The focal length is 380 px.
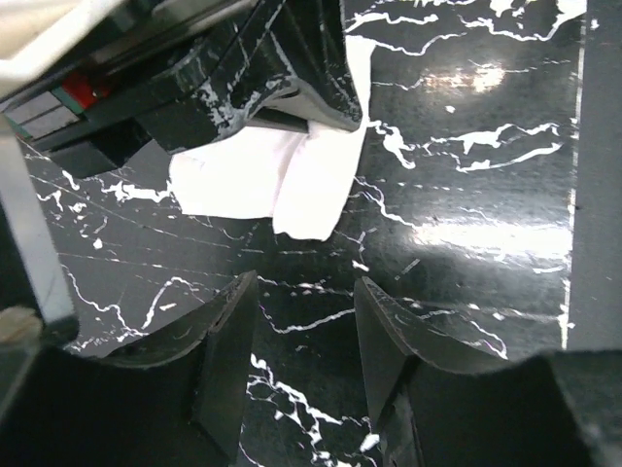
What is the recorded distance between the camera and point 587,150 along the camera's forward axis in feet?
0.577

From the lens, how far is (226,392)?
9.7 centimetres

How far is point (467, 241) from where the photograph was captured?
174mm

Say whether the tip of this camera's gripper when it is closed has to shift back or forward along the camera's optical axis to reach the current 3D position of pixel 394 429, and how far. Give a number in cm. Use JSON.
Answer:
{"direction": "back", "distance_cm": 6.1}

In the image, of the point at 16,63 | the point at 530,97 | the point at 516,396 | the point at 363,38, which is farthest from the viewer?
the point at 363,38

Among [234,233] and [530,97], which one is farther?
[234,233]

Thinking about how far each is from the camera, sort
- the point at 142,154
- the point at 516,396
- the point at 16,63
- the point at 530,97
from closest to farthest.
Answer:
the point at 516,396 → the point at 16,63 → the point at 530,97 → the point at 142,154

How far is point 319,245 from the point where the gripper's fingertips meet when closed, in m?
0.048

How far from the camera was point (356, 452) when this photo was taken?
7.14 inches

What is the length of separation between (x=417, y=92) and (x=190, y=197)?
13.4cm

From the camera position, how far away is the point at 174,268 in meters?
0.219

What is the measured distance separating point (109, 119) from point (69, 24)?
0.066 feet

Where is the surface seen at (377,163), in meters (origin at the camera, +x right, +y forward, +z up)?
(0.032, 0.188, 0.036)

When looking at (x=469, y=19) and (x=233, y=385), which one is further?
(x=469, y=19)

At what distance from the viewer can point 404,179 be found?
184 millimetres

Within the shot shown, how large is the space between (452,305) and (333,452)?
9.3 cm

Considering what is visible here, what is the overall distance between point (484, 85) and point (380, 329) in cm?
13.6

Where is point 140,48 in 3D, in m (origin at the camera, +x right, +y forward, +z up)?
(-0.032, 0.069, 0.035)

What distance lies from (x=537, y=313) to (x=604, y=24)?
0.461 ft

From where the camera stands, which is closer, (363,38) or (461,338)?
(461,338)

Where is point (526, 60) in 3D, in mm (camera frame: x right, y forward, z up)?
(98, 172, 81)

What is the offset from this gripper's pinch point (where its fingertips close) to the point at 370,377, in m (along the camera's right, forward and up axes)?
(0.020, -0.030, -0.025)

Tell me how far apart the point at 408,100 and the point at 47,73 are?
0.156 metres

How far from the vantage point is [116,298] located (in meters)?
0.229

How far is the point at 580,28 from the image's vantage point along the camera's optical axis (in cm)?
16.6

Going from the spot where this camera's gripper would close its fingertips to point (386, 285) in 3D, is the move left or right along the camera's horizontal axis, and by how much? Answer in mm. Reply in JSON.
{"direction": "right", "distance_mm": 38}

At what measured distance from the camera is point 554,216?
0.538 feet
